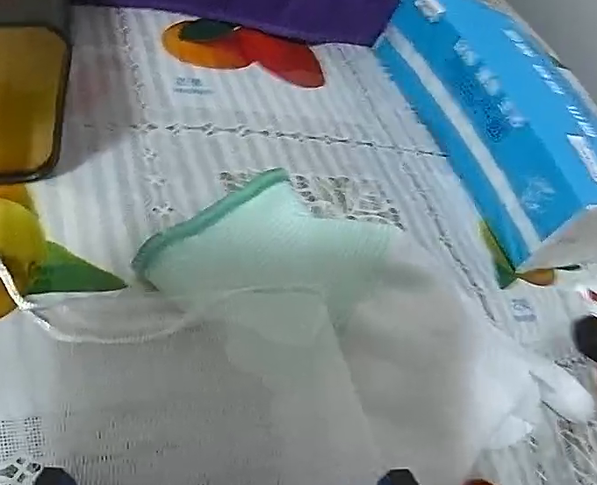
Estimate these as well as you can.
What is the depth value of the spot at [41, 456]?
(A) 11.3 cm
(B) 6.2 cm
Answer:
(A) 11.3 cm
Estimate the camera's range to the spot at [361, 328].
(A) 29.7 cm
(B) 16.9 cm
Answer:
(B) 16.9 cm
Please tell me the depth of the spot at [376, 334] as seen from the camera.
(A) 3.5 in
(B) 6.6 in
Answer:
(B) 6.6 in
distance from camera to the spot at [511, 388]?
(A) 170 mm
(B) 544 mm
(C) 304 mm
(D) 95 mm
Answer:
(A) 170 mm
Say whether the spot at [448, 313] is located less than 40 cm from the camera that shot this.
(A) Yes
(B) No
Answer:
(A) Yes
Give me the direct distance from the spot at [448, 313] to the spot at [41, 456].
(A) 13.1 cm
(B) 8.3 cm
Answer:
(A) 13.1 cm
